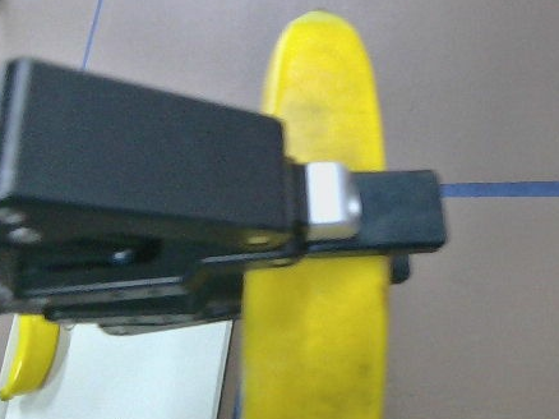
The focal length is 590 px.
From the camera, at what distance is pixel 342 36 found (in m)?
0.136

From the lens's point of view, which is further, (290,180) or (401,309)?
(401,309)

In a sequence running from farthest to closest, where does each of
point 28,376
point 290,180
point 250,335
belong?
point 28,376
point 250,335
point 290,180

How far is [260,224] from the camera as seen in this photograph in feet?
0.349

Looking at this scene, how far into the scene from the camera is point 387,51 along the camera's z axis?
467mm

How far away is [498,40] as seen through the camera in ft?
1.320

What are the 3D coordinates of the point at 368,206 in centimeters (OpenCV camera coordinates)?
(1.9, -0.1, 12.3)

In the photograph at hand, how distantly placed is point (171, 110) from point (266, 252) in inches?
1.38

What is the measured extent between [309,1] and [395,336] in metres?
0.316

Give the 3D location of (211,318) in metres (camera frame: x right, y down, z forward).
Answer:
(-0.020, 0.032, 0.176)

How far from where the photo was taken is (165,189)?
0.328ft

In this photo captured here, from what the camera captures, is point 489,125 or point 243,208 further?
point 489,125

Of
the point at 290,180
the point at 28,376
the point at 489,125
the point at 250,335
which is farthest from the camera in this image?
the point at 28,376

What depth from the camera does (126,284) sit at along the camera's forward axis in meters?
0.137

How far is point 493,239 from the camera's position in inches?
14.84

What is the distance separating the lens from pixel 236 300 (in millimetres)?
168

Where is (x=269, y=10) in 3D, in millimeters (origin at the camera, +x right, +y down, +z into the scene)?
(-10, -197, 578)

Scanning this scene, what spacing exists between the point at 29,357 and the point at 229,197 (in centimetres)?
65.2

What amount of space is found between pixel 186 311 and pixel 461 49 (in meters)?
0.335

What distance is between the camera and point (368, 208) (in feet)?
0.403

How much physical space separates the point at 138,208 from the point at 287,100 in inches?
1.92

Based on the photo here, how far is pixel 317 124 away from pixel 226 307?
2.56 inches

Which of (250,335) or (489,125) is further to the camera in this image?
(489,125)
